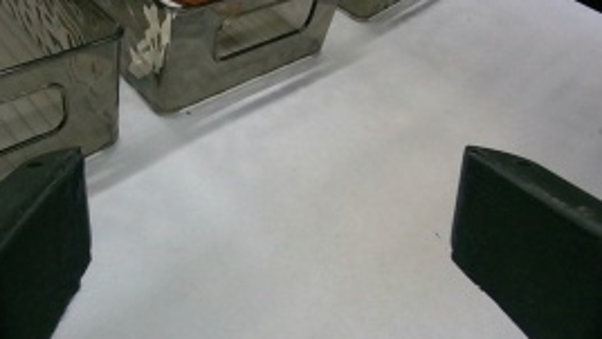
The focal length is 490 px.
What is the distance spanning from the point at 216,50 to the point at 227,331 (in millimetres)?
155

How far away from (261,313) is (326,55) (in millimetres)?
216

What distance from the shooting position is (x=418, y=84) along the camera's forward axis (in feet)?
1.251

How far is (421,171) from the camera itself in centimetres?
32.0

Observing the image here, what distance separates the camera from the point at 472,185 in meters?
0.095

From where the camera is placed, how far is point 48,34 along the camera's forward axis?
277mm

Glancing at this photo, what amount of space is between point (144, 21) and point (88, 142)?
72 millimetres

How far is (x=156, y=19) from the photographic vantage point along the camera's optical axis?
0.244m

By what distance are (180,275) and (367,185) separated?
0.126 metres

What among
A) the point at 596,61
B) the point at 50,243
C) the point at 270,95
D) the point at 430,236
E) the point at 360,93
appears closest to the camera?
the point at 50,243

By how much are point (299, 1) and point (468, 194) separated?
26.8 cm

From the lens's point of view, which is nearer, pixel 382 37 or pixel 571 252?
pixel 571 252

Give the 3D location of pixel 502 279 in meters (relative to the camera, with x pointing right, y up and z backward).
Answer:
(0.034, -0.019, -0.090)

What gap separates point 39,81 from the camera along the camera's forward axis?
19.4cm

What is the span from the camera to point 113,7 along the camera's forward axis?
0.271 m

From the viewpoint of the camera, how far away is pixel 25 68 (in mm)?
185

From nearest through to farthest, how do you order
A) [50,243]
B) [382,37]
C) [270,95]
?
[50,243] < [270,95] < [382,37]

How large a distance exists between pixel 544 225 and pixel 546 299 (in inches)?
0.45

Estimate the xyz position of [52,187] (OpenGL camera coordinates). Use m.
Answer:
(-0.040, -0.003, -0.075)

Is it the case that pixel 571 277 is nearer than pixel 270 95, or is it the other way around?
pixel 571 277

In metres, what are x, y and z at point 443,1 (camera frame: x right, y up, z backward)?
(0.136, 0.164, -0.484)

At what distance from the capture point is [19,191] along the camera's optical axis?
71 millimetres

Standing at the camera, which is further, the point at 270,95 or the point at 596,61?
the point at 596,61
